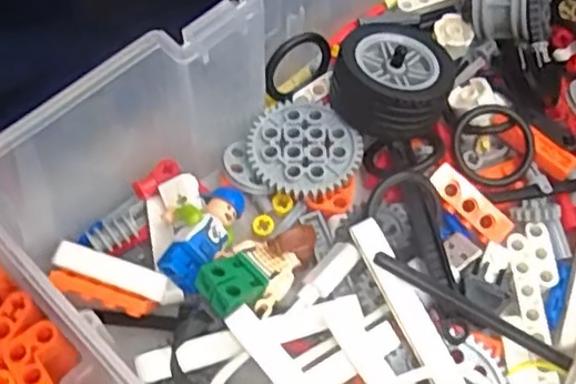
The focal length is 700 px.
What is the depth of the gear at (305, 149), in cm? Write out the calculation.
Edges: (246, 151), (364, 151)
True size ≈ 4.1 cm
Apparent size = 364 − 246 = 118 px
Depth = focal length × true size / apparent size = 700 × 4.1 / 118 = 24.3 cm
